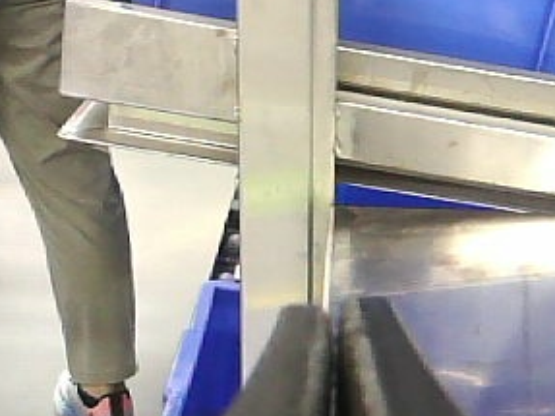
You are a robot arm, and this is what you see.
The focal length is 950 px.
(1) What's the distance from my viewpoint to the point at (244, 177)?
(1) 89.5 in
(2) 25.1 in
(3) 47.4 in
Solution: (2) 25.1 in
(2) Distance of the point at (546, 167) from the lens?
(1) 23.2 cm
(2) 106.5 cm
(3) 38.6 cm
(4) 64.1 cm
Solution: (4) 64.1 cm
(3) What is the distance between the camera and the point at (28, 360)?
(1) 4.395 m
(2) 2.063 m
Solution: (2) 2.063 m
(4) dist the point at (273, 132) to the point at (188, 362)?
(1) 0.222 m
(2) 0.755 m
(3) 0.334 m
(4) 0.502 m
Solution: (4) 0.502 m
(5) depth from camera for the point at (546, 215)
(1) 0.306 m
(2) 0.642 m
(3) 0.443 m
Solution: (2) 0.642 m
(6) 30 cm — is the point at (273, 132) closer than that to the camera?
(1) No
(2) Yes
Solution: (1) No
